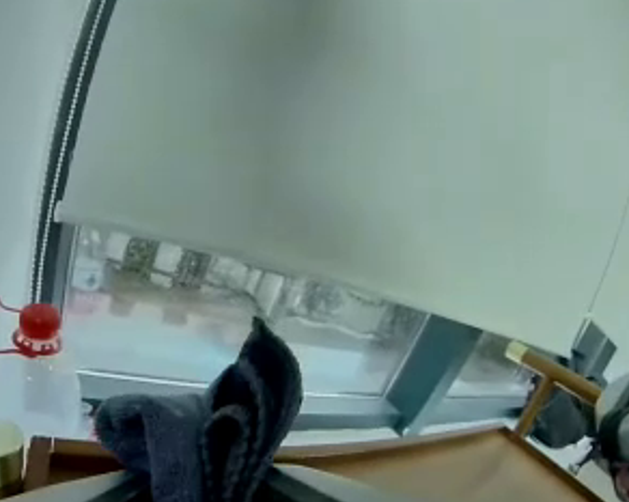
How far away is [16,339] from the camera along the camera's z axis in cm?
16.7

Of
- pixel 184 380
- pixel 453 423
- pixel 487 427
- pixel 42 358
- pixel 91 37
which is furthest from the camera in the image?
pixel 453 423

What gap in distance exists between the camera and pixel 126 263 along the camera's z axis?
0.707 meters

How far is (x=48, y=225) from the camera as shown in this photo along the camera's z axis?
0.294 metres

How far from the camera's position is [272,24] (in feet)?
1.182

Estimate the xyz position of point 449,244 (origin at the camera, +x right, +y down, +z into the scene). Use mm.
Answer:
(242, -15, 606)

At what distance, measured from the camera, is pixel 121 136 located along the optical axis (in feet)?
0.988

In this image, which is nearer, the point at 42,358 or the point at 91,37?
the point at 42,358

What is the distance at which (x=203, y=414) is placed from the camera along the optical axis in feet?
0.276

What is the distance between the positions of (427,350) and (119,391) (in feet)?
2.530

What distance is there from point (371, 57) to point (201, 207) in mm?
310

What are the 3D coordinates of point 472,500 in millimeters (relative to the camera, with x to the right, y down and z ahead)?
(181, 241, 281)

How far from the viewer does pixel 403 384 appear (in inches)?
35.44

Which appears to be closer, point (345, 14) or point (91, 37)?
point (91, 37)

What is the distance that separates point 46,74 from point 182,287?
0.648 meters

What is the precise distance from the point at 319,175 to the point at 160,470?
0.404m

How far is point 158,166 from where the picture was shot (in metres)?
0.329

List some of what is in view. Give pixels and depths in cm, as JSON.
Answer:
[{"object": "dark cloth", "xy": [216, 472], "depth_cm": 7.7}]
